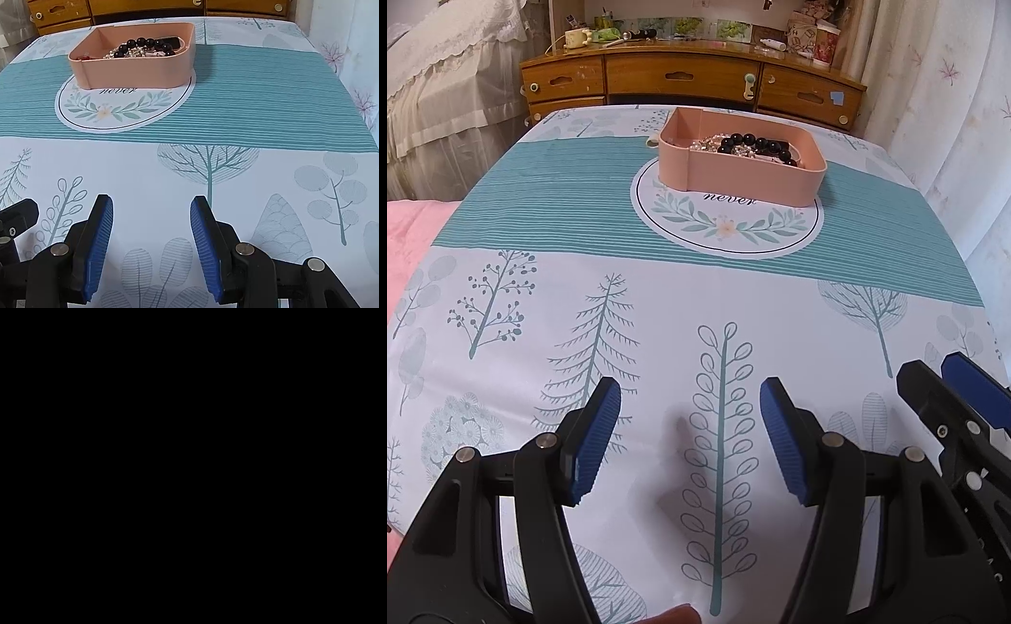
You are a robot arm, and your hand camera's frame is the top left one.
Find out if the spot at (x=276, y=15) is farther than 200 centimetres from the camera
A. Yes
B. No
B. No

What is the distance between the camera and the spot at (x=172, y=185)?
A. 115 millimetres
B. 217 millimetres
B. 217 millimetres

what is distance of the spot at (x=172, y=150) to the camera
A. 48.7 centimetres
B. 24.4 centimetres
B. 24.4 centimetres

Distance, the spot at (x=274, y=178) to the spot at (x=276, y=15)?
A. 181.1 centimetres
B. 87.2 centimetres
B. 87.2 centimetres

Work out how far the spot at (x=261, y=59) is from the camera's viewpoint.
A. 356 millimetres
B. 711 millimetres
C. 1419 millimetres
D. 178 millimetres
A. 356 millimetres

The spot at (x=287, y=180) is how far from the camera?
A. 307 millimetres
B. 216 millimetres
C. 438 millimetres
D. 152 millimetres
B. 216 millimetres

